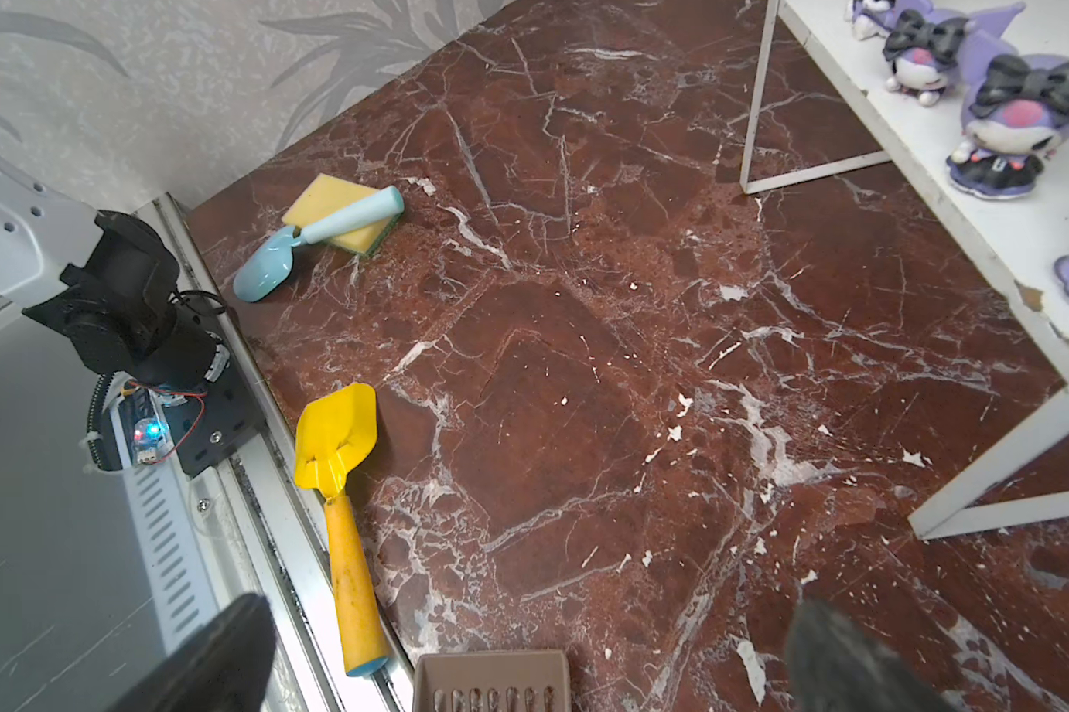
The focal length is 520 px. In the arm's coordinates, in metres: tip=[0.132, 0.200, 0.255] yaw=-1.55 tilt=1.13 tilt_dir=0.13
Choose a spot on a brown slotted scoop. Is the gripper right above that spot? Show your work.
Brown slotted scoop: at (493, 704)
Where the gripper would land: (620, 700)
Offset right in the picture ≈ -0.072 m
Offset up in the picture ≈ -0.001 m
Picture right, in the arm's axes = (cos(yaw), sin(yaw)) = (cos(-1.55), sin(-1.55)) = (0.021, -1.000)
Picture up, in the arm's axes = (-sin(yaw), cos(yaw)) = (1.000, 0.021)
Move = offset right × picture right + offset up × picture up = -0.072 × (0.021, -1.000) + (-0.001) × (1.000, 0.021) = (-0.003, 0.072) m
Goal = tip + move = (0.132, 0.200) + (-0.003, 0.072) = (0.129, 0.272) m
Length of the move = √((-0.003)² + 0.072²) = 0.072 m
Lined up (within 0.02 m)? 0.072 ≥ 0.02, so no
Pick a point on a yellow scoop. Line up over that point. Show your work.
Yellow scoop: at (338, 420)
Where the gripper would land: (620, 700)
Offset right in the picture ≈ -0.195 m
Offset up in the picture ≈ 0.172 m
Picture right, in the arm's axes = (cos(yaw), sin(yaw)) = (cos(-1.55), sin(-1.55)) = (0.021, -1.000)
Picture up, in the arm's axes = (-sin(yaw), cos(yaw)) = (1.000, 0.021)
Move = offset right × picture right + offset up × picture up = -0.195 × (0.021, -1.000) + 0.172 × (1.000, 0.021) = (0.168, 0.199) m
Goal = tip + move = (0.132, 0.200) + (0.168, 0.199) = (0.300, 0.399) m
Length of the move = √(0.168² + 0.199²) = 0.260 m
Lined up to begin with (within 0.02 m)? 0.260 ≥ 0.02, so no
